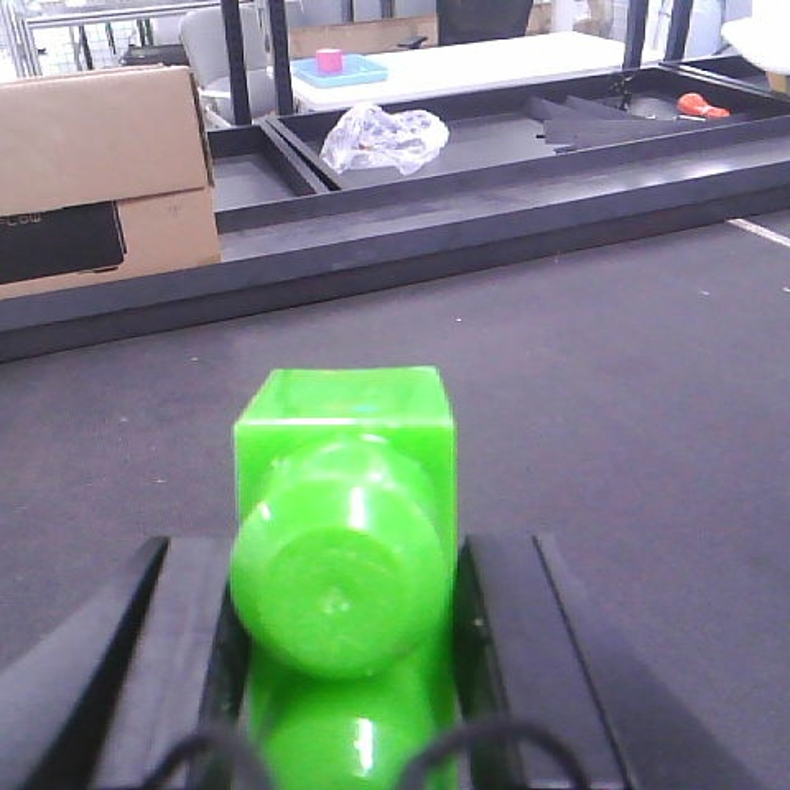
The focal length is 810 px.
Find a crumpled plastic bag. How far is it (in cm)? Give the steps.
Position in the image: (387, 137)
Endpoints: (325, 139), (447, 142)
Size in the image = √((447 - 325)² + (142 - 139)²) = 122 px
Actual size ≈ 28.0 cm
Depth = focal length × actual size / size in the image = 810 × 28.0 / 122 = 185.9 cm
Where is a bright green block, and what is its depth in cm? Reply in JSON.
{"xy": [343, 430], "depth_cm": 10.8}
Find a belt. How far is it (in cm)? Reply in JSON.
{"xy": [685, 379], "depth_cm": 82.9}
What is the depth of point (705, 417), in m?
0.77
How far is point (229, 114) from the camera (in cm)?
224.1
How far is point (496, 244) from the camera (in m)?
1.09
